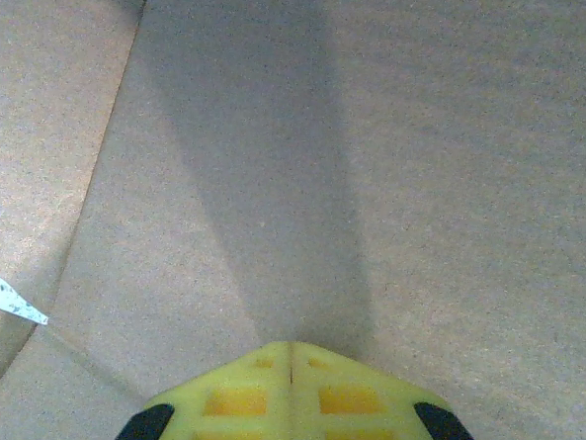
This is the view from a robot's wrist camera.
Looking at this photo, what's the depth of pixel <33, 6> (centimeters)? No need to be exact. Leave out the unit. 14
Does the camera see pixel <86, 133> from a shorter distance than pixel <405, 134>? True or false? False.
Am I right that pixel <154, 186> is closer to the camera than pixel <341, 316>, or not? True or false? False.
What's the distance to pixel <218, 338> from the camera position (centimeters)? No need to be exact. Leave out the unit. 11
In this picture, how far from the camera is pixel <452, 145> (centimeters)? No need to be exact. Leave out the unit. 9
How much distance lies between pixel <341, 316> and pixel <405, 134>, point to point (centimeters)? No need to be exact. Leave out the unit. 5
Checking: how far is pixel <86, 133> from pixel <218, 338> (centimeters)? No need to be exact. Leave out the unit. 8
